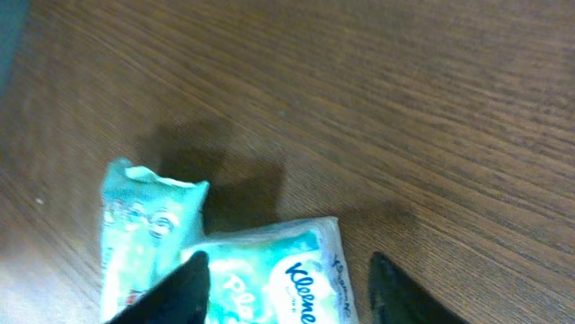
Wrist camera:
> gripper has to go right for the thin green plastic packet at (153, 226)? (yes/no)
No.
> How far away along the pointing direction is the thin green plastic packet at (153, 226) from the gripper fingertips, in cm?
In the gripper's forward direction, the gap from the tips to the thin green plastic packet at (153, 226) measures 4.4 centimeters.
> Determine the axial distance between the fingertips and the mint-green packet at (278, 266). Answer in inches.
Depth-wise, along the approach, the mint-green packet at (278, 266) lies in front of the fingers by 0.3 inches.
